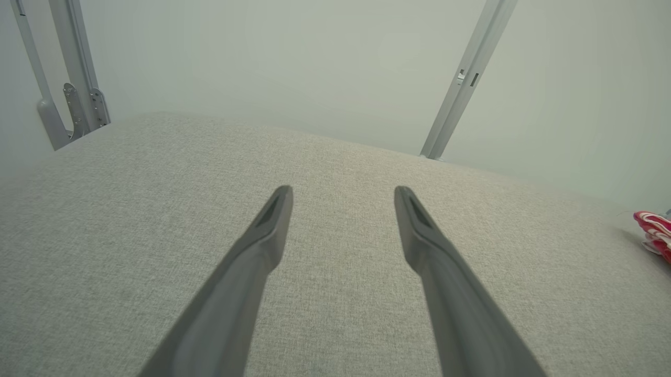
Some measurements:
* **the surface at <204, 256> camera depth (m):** 0.205
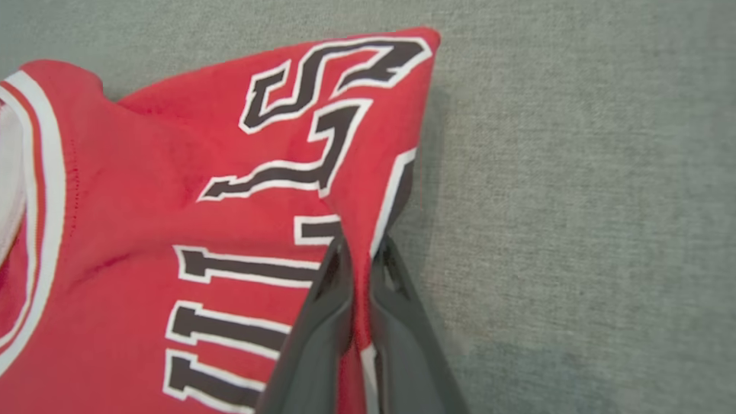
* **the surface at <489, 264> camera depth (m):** 0.121
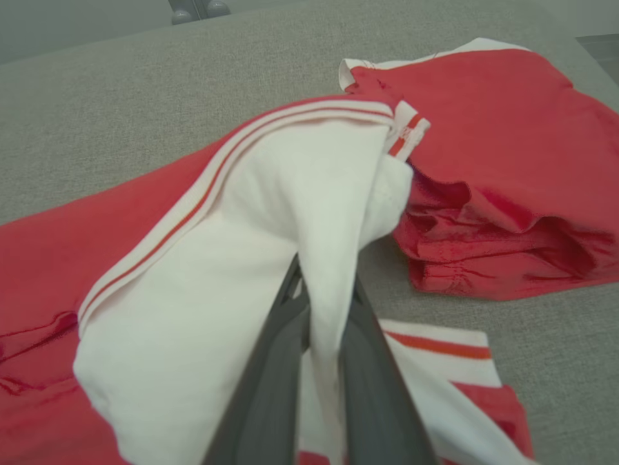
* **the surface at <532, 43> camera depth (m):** 0.265
